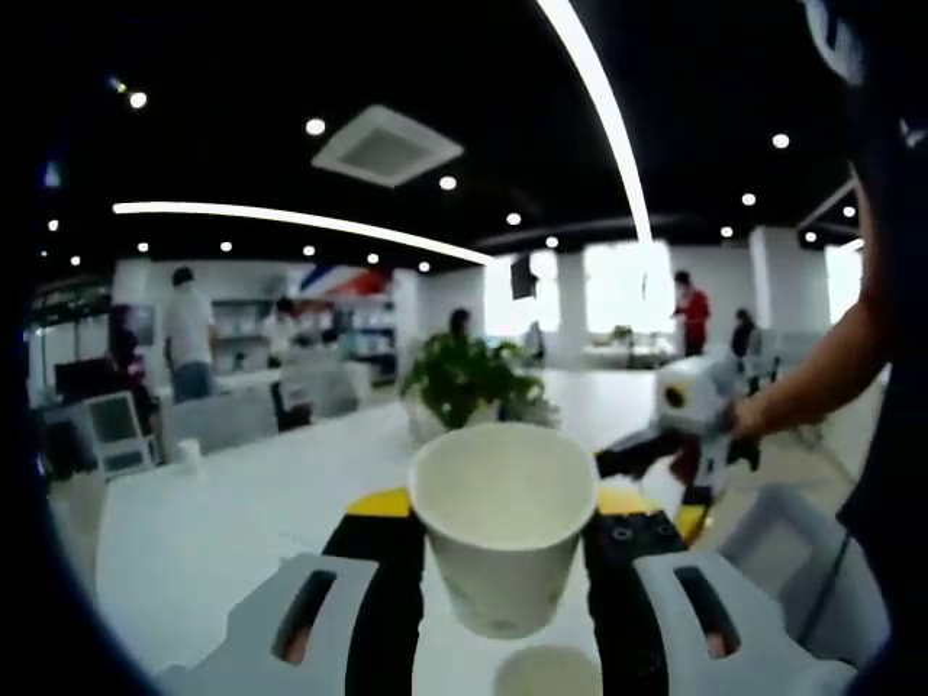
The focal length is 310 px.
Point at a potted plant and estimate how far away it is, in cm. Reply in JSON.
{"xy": [461, 383], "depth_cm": 73.6}
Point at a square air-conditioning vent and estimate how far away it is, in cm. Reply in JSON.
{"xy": [384, 148], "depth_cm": 180.8}
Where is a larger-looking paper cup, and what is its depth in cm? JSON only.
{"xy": [495, 566], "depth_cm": 7.5}
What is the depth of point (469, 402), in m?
0.786
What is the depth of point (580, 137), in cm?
233.9
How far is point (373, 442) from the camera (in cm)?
84.7
